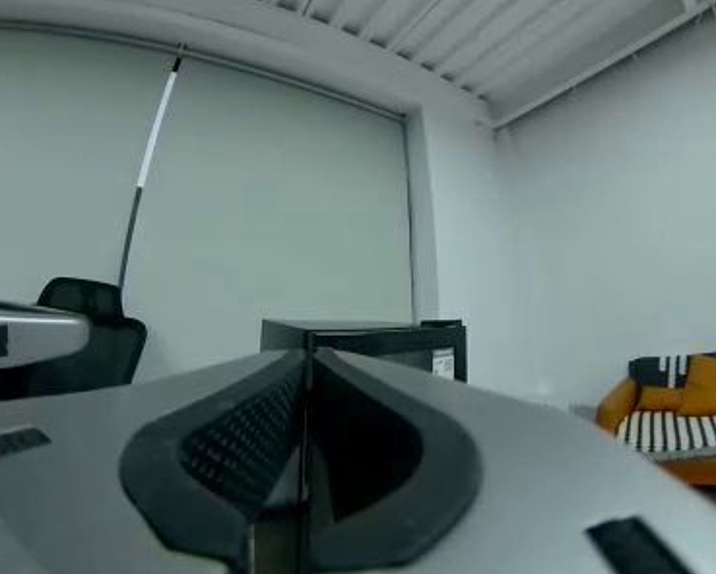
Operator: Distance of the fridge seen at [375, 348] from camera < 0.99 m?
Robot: yes
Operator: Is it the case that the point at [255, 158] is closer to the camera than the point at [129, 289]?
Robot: no
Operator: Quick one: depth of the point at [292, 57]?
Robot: about 1.43 m
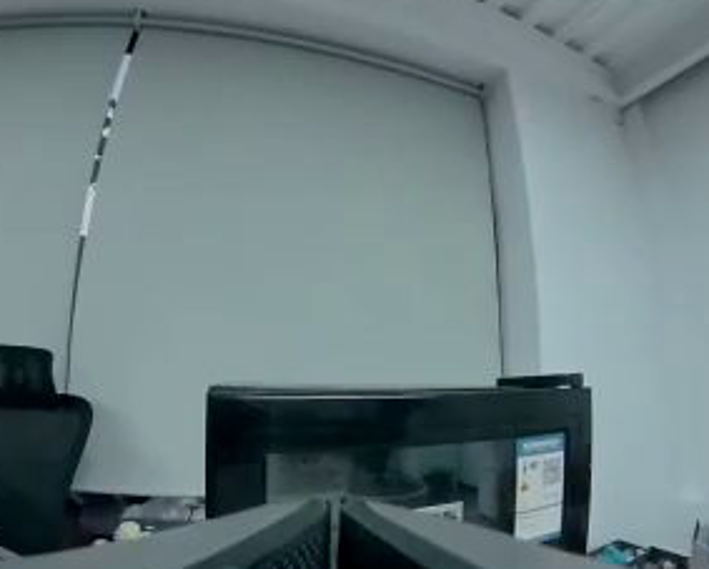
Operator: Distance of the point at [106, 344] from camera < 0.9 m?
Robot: no
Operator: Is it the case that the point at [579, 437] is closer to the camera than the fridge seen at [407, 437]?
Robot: no
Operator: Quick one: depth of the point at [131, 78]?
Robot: about 1.37 m
